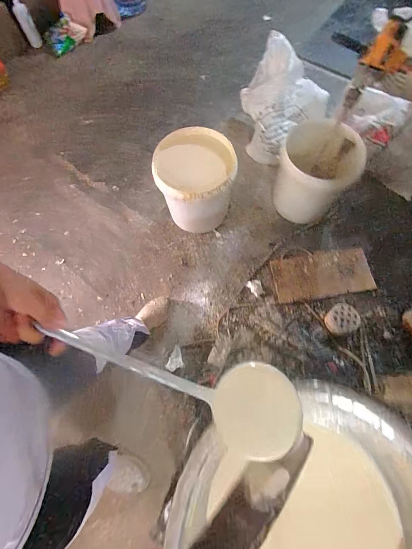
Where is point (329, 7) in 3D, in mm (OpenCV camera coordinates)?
(840, -1823, 1875)

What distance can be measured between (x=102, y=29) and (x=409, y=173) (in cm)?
177.4

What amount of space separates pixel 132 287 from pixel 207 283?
1.022ft

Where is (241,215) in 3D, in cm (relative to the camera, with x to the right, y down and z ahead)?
(16.0, -28.1, 138.8)

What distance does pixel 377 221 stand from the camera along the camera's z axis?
4.371 feet

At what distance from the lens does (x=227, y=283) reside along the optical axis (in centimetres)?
128.5

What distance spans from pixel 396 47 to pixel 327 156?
0.407 m

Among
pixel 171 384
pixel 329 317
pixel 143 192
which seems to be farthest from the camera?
pixel 143 192

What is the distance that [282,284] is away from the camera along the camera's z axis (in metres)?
1.277

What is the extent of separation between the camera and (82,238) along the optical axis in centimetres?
137.6

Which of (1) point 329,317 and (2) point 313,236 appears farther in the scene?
(2) point 313,236

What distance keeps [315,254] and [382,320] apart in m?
0.346

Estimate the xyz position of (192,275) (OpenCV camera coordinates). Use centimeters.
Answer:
(-5.5, -0.6, 130.3)

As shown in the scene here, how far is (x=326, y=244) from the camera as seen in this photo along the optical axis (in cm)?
131.9

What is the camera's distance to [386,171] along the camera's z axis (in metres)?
1.309

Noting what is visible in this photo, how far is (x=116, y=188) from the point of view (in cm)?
142.2

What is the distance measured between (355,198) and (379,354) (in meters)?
0.640

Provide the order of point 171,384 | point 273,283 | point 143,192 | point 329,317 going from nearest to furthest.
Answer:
point 171,384
point 329,317
point 273,283
point 143,192

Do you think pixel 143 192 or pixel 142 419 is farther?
pixel 143 192

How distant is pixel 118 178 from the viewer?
146.4 centimetres

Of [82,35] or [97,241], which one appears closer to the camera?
[97,241]

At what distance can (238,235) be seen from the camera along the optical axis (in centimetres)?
135.0

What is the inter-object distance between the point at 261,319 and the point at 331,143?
2.441 ft
